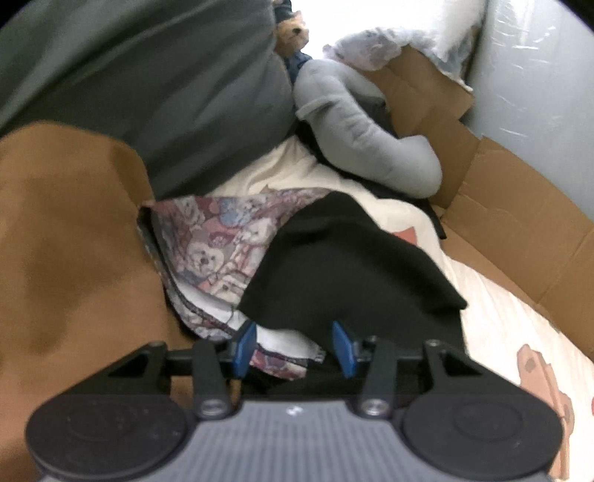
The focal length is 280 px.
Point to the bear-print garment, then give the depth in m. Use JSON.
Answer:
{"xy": [219, 241], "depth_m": 0.253}

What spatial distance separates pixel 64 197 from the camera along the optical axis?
149mm

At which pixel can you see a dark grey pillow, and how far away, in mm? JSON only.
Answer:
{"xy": [167, 89], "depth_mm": 252}

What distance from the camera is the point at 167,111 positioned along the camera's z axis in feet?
0.873

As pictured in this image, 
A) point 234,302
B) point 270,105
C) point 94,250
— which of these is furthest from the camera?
point 270,105

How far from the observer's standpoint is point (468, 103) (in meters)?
0.394

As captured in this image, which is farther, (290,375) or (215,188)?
(215,188)

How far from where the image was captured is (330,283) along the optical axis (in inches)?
9.84

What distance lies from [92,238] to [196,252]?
0.099 metres

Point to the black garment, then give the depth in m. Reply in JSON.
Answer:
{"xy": [345, 267], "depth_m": 0.263}

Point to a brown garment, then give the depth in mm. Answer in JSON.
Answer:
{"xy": [71, 237], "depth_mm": 149}

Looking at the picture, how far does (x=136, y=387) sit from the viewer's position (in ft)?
0.200

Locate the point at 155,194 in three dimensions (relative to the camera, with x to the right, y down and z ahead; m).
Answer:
(-0.172, -0.081, 0.301)

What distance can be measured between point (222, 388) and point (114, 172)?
20.6 cm

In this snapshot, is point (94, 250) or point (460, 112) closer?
point (94, 250)

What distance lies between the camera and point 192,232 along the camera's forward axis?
24.8 cm

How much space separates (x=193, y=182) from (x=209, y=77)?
14.3cm

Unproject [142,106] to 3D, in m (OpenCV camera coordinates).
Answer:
(-0.175, -0.175, 0.242)

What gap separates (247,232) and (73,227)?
0.162 metres

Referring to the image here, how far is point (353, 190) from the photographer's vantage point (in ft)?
1.329

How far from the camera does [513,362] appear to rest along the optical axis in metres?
0.304
